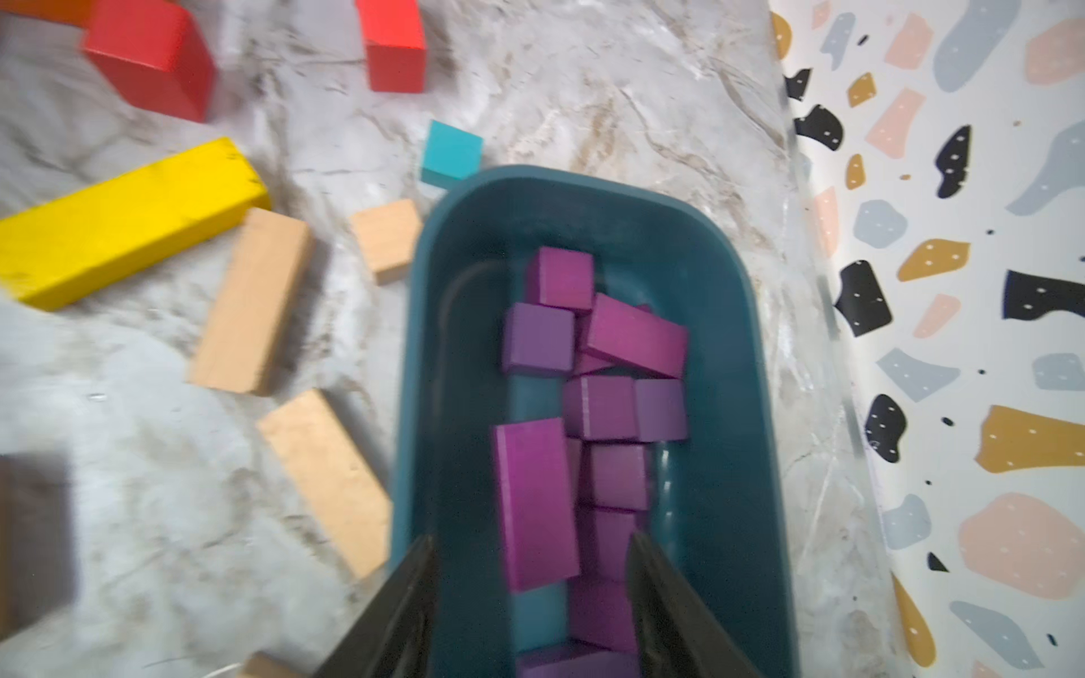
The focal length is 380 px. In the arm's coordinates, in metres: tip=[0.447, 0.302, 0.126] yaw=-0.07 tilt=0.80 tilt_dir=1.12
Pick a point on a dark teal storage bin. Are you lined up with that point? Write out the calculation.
Dark teal storage bin: at (728, 352)
Going straight down, the gripper lands at: (463, 500)
Gap right in the image ≈ 0.122 m
Gap up in the image ≈ 0.069 m
Image right, in the arm's axes = (cos(yaw), sin(yaw)) = (cos(-0.07), sin(-0.07)) = (0.998, -0.070)
Image up, in the arm's axes = (-sin(yaw), cos(yaw)) = (0.070, 0.998)
Move = gap right × image right + gap up × image up = 0.122 × (0.998, -0.070) + 0.069 × (0.070, 0.998) = (0.127, 0.060) m
New position = tip + move = (0.447, 0.302) + (0.127, 0.060) = (0.574, 0.362) m
Length of the move = √(0.127² + 0.060²) = 0.140 m
Lined up (within 0.02 m)? 0.140 ≥ 0.02, so no
